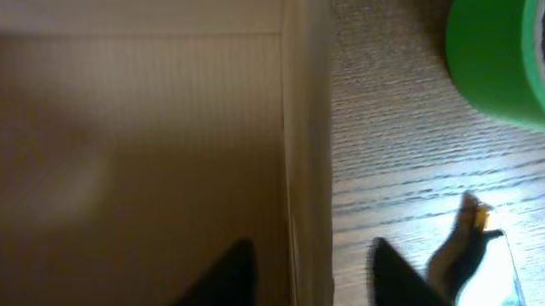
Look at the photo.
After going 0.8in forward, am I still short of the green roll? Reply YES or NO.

YES

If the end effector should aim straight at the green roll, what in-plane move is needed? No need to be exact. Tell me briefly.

3in to the right and 2in up, roughly.

